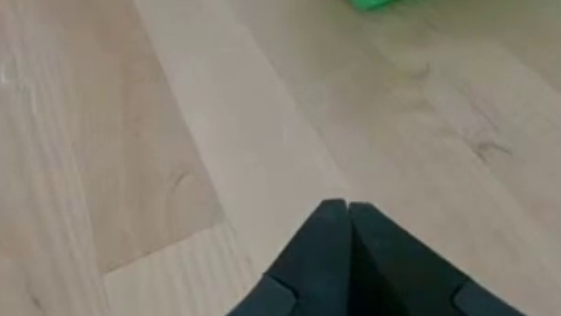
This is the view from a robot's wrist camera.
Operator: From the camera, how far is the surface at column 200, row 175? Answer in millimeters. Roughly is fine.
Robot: 233 mm
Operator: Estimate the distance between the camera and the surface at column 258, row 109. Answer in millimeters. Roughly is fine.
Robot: 253 mm
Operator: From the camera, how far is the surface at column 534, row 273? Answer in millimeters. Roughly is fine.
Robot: 184 mm
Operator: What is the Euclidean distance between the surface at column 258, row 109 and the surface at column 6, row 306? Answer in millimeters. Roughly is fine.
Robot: 120 mm
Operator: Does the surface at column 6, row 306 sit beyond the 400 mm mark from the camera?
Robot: no
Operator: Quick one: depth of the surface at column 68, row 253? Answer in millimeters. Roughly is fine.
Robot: 218 mm
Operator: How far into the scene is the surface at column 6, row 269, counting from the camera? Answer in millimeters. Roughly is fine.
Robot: 217 mm
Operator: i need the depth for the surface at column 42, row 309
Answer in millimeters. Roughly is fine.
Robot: 204 mm
